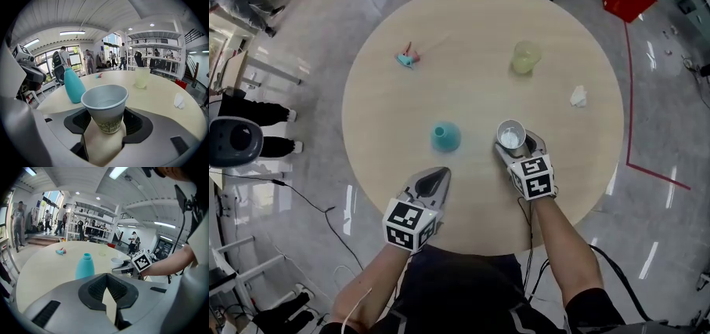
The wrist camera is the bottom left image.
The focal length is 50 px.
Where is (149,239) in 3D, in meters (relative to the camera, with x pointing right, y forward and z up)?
(4.061, 3.627, 1.007)

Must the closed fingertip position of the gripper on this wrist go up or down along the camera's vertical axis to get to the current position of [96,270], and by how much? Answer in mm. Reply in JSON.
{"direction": "down", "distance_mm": 67}

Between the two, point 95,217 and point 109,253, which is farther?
point 95,217

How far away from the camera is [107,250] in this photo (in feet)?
2.190

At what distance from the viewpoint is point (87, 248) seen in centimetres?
51.9

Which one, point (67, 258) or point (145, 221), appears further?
point (145, 221)

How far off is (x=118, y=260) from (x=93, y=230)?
2731mm

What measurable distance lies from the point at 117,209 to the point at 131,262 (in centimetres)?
303.7

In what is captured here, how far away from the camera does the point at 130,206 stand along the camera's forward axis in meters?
2.008

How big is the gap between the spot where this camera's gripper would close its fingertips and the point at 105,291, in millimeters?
139

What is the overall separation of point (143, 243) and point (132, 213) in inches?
120.01

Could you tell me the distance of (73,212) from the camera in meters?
1.404

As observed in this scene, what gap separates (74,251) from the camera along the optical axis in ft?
1.285

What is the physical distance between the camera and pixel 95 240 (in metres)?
2.002

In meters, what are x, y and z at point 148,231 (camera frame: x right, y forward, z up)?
(4.095, 3.701, 1.834)

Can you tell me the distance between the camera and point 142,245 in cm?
422.2

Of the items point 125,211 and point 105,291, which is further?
point 125,211

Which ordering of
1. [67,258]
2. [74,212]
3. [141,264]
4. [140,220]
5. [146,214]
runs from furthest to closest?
[140,220], [146,214], [74,212], [67,258], [141,264]

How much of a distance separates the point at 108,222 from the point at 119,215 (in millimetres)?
957

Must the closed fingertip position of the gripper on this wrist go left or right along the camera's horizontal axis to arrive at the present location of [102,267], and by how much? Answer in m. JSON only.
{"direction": "left", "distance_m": 0.031}

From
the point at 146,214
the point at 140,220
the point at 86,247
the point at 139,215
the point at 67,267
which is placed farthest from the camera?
the point at 140,220

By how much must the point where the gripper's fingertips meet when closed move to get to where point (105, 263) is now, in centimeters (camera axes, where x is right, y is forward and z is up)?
(-0.9, 26.2, -4.9)

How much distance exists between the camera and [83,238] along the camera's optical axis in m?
1.536

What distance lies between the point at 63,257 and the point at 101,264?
272 millimetres

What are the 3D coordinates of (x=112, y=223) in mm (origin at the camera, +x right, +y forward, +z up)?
(315, 2055, 1215)

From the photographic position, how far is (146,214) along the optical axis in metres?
2.098

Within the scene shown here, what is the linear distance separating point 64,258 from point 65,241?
1.165 feet
